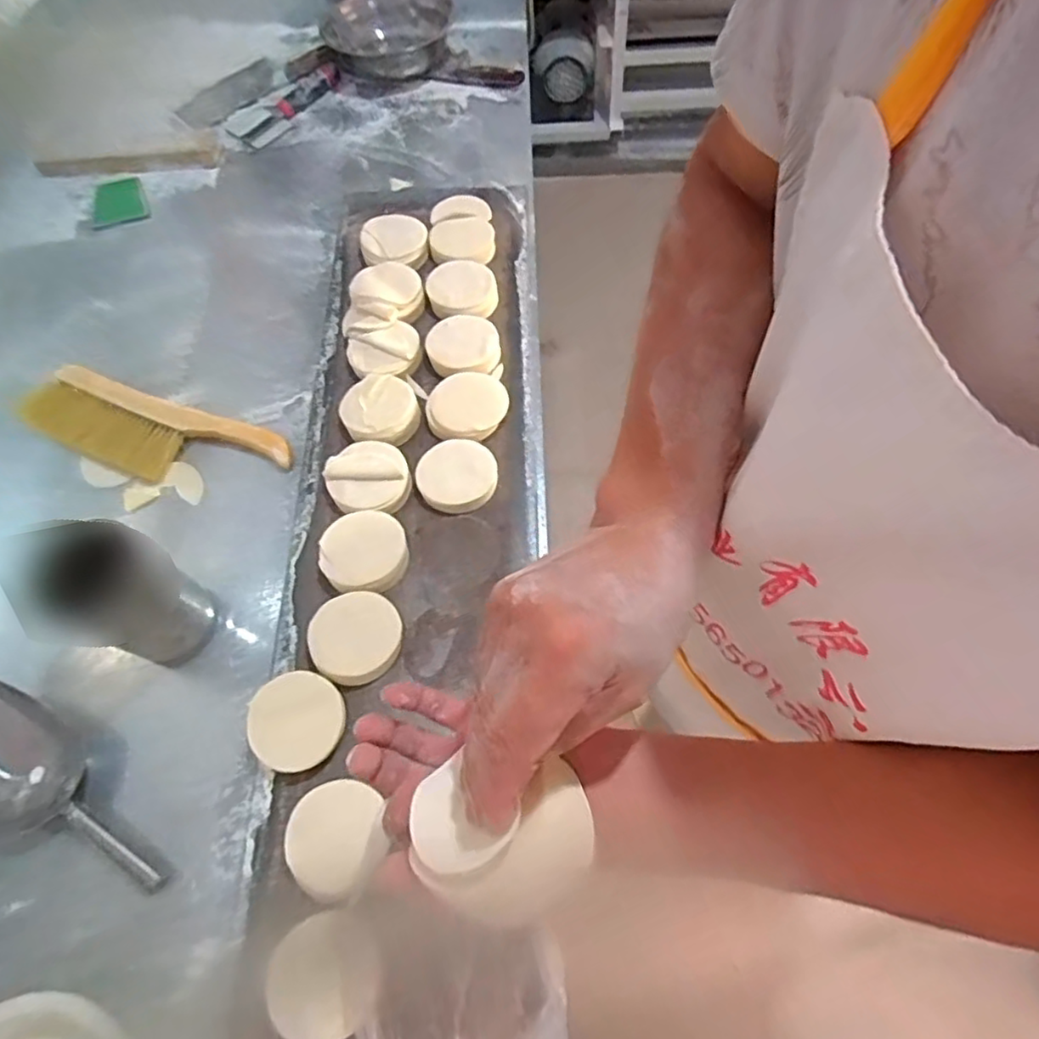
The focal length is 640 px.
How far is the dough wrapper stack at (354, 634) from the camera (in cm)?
63.8
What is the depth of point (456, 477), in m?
0.72
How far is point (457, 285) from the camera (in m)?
0.84
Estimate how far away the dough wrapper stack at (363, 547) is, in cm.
68.0
